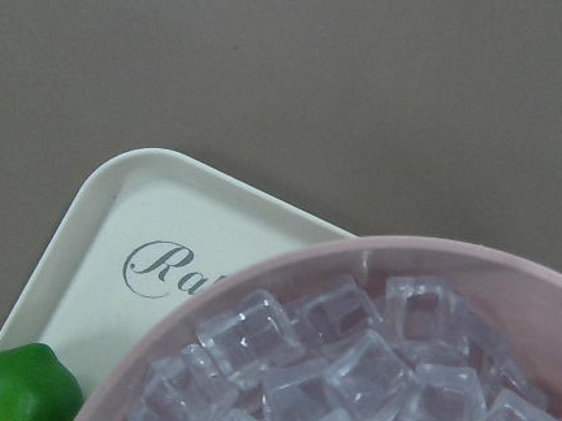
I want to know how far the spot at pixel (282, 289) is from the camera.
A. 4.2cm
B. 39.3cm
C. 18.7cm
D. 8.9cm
C
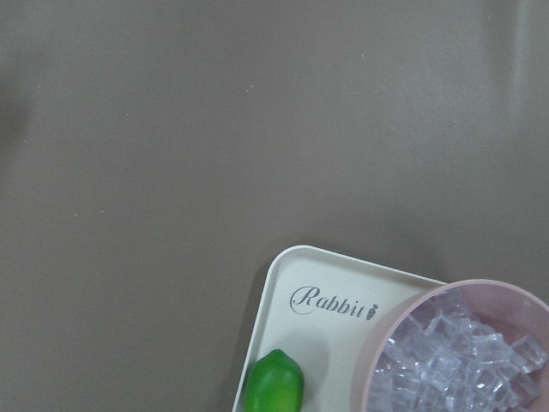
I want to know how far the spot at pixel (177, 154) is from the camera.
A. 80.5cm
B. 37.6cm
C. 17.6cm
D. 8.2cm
B
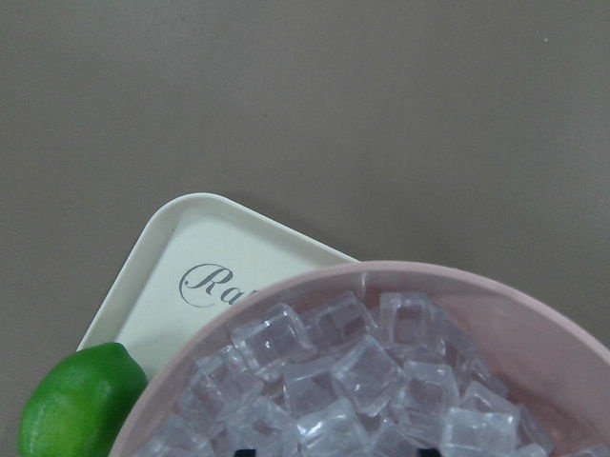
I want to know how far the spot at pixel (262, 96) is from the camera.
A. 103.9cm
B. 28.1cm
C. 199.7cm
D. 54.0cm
B
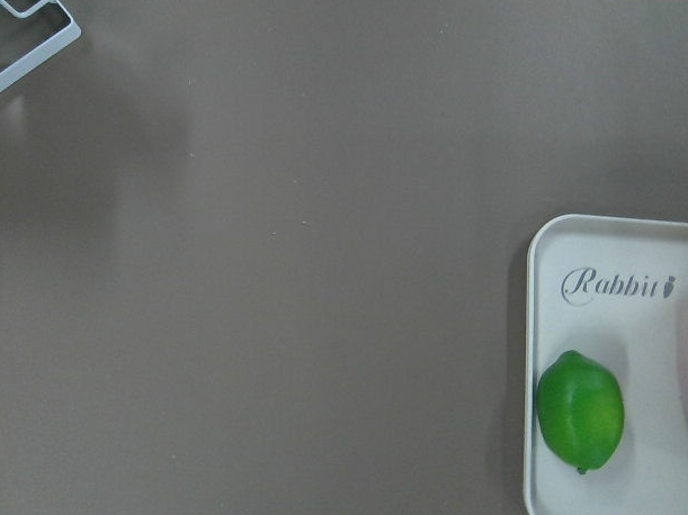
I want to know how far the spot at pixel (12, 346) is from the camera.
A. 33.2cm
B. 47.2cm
A
